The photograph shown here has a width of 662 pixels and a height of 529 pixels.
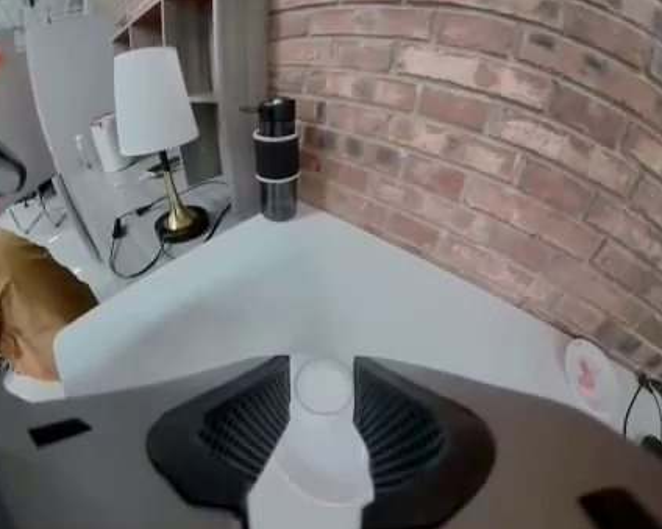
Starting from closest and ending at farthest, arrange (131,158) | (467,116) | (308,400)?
1. (308,400)
2. (467,116)
3. (131,158)

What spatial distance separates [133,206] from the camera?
0.55m

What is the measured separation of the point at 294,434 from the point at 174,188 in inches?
19.81

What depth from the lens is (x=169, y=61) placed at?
257mm

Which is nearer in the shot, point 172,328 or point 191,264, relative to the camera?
point 172,328

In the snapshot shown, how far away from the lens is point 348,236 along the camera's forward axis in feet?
1.66

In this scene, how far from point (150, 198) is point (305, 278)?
1.872 feet

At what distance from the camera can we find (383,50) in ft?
0.96

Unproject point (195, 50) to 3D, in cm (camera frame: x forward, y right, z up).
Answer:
(43.5, -36.6, 57.9)

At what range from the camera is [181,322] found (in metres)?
0.31

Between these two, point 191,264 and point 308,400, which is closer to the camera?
point 308,400

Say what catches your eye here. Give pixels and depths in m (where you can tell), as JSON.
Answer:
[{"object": "dish", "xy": [590, 372]}, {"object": "cup", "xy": [319, 434], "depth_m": 0.239}]

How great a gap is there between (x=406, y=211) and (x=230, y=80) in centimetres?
44.7

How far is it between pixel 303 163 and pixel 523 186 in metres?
0.45

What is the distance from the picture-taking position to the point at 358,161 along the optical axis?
0.44m

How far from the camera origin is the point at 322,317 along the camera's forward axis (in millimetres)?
355

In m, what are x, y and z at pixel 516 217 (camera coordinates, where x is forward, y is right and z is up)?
(0.328, 0.303, 0.070)

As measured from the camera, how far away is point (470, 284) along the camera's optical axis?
43.4 centimetres
